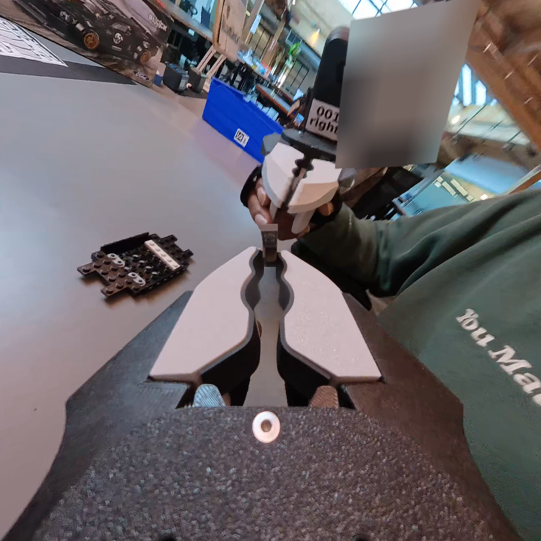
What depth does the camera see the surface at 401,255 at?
Looking through the camera, the surface at 401,255 is about 0.360 m away.
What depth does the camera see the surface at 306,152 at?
Looking through the camera, the surface at 306,152 is about 0.216 m away.
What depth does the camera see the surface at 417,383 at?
Looking through the camera, the surface at 417,383 is about 0.062 m away.
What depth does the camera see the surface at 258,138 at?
Looking through the camera, the surface at 258,138 is about 0.637 m away.
